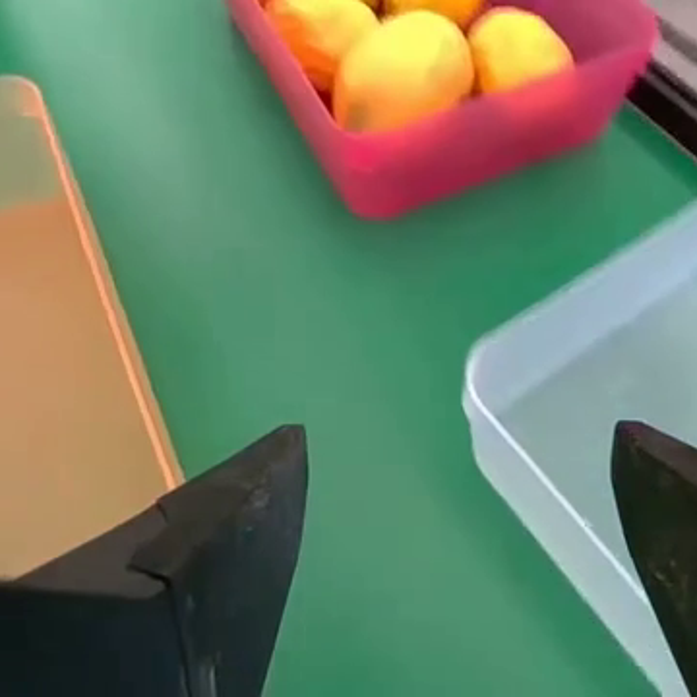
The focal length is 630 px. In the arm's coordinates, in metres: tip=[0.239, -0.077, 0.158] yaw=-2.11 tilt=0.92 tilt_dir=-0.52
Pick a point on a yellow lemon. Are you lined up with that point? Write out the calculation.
Yellow lemon: at (405, 78)
Where the gripper would land if lowered straight down: (433, 610)
Offset right in the picture ~ -0.009 m
Offset up in the picture ~ 0.239 m
Picture right, in the arm's axes = (cos(yaw), sin(yaw)) = (cos(-2.11), sin(-2.11)) = (-0.513, -0.858)
Picture up, in the arm's axes = (-sin(yaw), cos(yaw)) = (0.858, -0.513)
Move = offset right * picture right + offset up * picture up = -0.009 * (-0.513, -0.858) + 0.239 * (0.858, -0.513) = (0.210, -0.115) m
Target = tip + move = (0.239, -0.077) + (0.210, -0.115) = (0.449, -0.192) m
Distance to move = sqrt(0.210**2 + (-0.115)**2) = 0.239 m
Lined up (within 0.02 m)? 0.239 >= 0.02, so no
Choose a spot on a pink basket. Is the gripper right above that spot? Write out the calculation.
Pink basket: at (401, 167)
Where the gripper would land if lowered straight down: (433, 610)
Offset right in the picture ~ -0.011 m
Offset up in the picture ~ 0.198 m
Picture right, in the arm's axes = (cos(yaw), sin(yaw)) = (cos(-2.11), sin(-2.11)) = (-0.513, -0.858)
Picture up, in the arm's axes = (-sin(yaw), cos(yaw)) = (0.858, -0.513)
Move = offset right * picture right + offset up * picture up = -0.011 * (-0.513, -0.858) + 0.198 * (0.858, -0.513) = (0.176, -0.092) m
Target = tip + move = (0.239, -0.077) + (0.176, -0.092) = (0.415, -0.169) m
Distance to move = sqrt(0.176**2 + (-0.092)**2) = 0.199 m
Lined up (within 0.02 m)? 0.199 >= 0.02, so no
